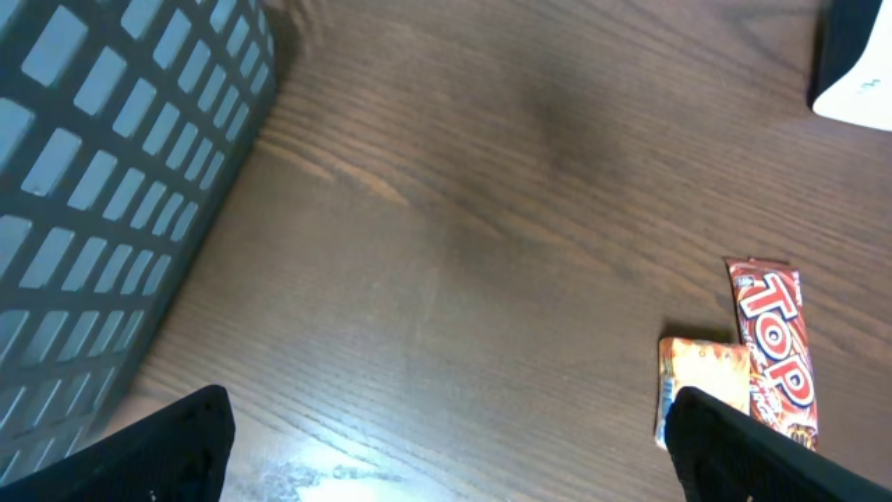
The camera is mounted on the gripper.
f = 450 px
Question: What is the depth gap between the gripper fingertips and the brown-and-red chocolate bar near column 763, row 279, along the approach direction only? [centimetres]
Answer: about 22.5 cm

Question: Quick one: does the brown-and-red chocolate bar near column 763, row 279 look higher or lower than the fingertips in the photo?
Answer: higher

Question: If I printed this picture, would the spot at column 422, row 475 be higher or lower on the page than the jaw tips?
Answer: lower

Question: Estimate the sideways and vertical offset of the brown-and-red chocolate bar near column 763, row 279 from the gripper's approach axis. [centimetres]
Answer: right 23.7 cm; down 9.6 cm

